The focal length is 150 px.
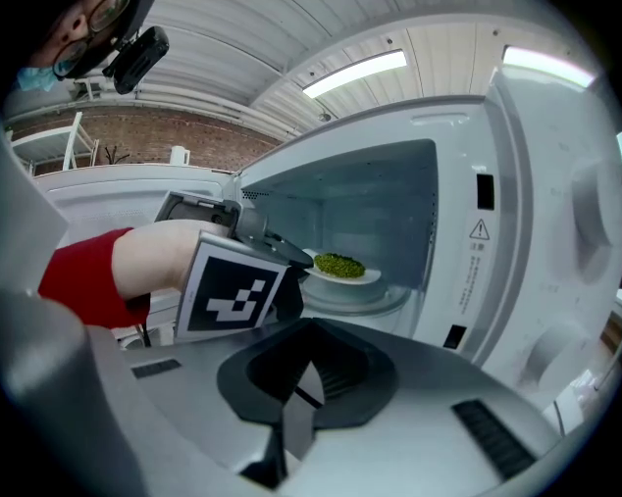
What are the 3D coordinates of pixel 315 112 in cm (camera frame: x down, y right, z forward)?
(-218.9, 6.8, 187.0)

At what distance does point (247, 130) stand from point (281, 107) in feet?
2.072

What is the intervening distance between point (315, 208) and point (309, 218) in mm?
34

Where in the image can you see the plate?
(365, 277)

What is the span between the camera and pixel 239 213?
4.64 inches

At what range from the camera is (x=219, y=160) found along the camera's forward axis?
165.0 centimetres

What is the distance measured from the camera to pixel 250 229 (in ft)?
0.406

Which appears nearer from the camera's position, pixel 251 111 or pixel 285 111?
pixel 251 111

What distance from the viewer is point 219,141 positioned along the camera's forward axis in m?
1.573

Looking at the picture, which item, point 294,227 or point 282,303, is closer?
point 282,303

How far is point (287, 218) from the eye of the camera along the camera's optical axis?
34.0 cm

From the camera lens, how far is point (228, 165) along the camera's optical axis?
1.761 m

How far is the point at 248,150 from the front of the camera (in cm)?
193.1

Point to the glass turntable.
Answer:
[369,297]

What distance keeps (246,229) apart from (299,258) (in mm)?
85

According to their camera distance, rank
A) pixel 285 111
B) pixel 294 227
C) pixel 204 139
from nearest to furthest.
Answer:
pixel 294 227 → pixel 204 139 → pixel 285 111

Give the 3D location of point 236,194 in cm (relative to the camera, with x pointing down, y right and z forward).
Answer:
(-9.3, -12.9, 23.4)

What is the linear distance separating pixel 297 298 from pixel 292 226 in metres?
0.218

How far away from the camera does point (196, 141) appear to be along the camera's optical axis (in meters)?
1.351
